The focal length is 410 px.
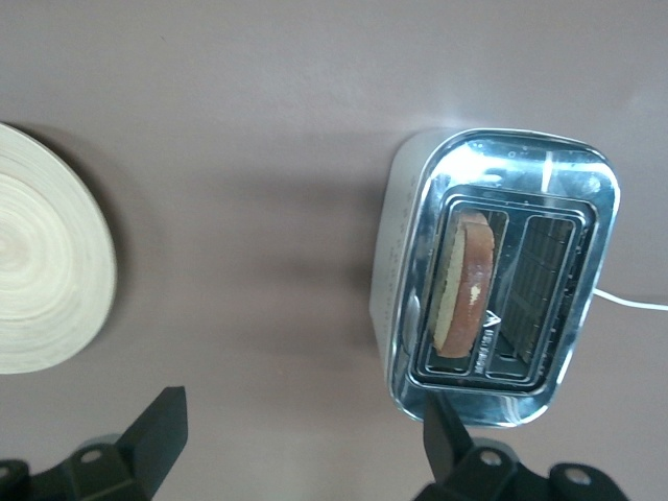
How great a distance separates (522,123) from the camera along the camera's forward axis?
0.45m

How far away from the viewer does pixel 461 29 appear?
16.77 inches

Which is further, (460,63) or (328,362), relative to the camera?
(328,362)

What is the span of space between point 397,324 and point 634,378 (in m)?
0.43

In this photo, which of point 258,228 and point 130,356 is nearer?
point 258,228

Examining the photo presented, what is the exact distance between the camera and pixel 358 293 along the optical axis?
0.51 metres

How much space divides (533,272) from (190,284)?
387 millimetres

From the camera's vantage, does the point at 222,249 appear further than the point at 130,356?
No

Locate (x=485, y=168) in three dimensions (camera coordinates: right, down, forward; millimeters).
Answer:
(107, -60, 290)

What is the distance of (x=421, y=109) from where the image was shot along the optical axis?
0.45 metres

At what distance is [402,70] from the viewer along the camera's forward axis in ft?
1.43

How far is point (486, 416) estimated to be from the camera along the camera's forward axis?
347 mm

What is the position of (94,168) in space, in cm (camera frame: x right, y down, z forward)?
(-28.2, -9.7, 46.7)

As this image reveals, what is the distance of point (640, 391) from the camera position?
1.816 feet

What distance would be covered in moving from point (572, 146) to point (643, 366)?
421 millimetres

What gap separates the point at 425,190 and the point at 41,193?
434 millimetres

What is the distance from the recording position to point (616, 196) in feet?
0.97

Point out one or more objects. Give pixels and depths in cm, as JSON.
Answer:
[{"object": "toaster", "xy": [411, 262], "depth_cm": 31.2}]
